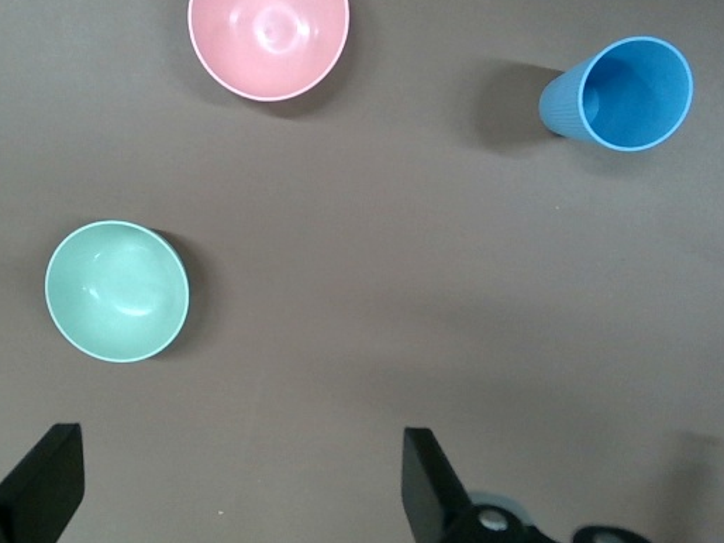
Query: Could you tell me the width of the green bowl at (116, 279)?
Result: 13.3 centimetres
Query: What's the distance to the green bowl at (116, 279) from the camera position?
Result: 55.1 centimetres
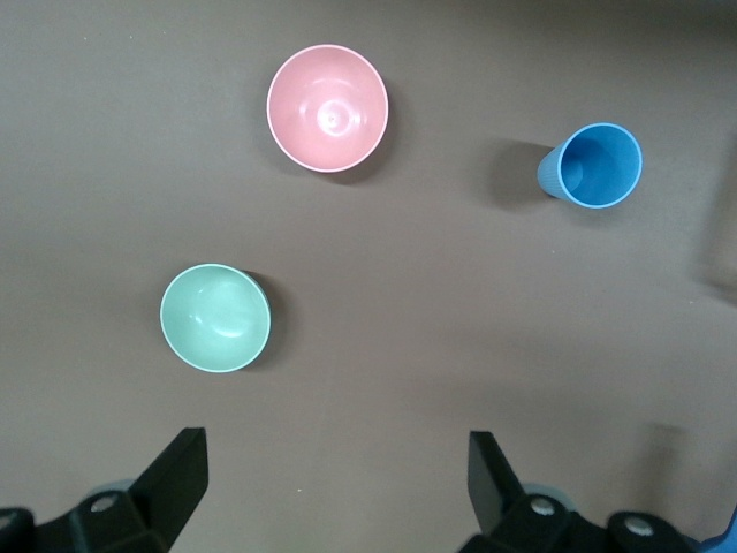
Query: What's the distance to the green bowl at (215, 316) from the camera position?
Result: 58.6 centimetres
